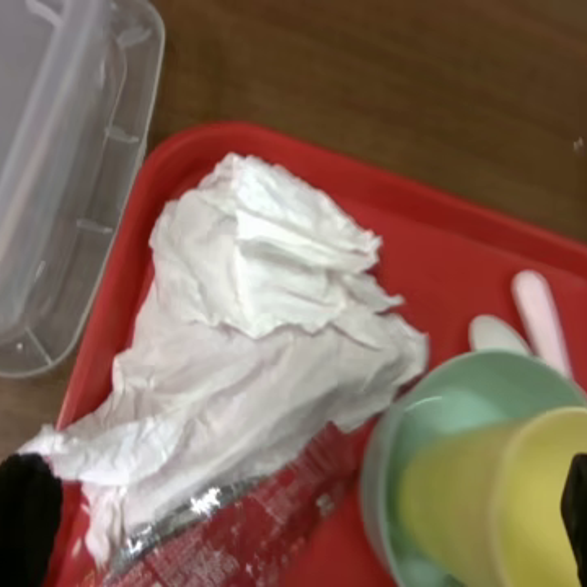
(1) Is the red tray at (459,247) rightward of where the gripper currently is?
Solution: Yes.
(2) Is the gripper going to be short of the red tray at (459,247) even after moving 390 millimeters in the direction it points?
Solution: No.
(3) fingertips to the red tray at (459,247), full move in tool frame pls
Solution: Right by 82 millimeters, down by 34 millimeters and forward by 206 millimeters.
